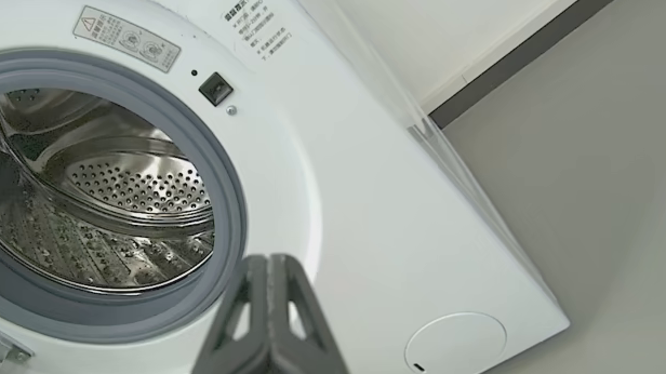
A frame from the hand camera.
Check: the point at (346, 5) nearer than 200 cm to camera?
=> yes
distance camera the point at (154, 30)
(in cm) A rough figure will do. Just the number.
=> 43
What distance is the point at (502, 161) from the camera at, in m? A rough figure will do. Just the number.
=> 0.94
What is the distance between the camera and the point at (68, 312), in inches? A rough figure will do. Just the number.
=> 23
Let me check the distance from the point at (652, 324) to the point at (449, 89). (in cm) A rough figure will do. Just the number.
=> 60
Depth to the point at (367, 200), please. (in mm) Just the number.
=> 504
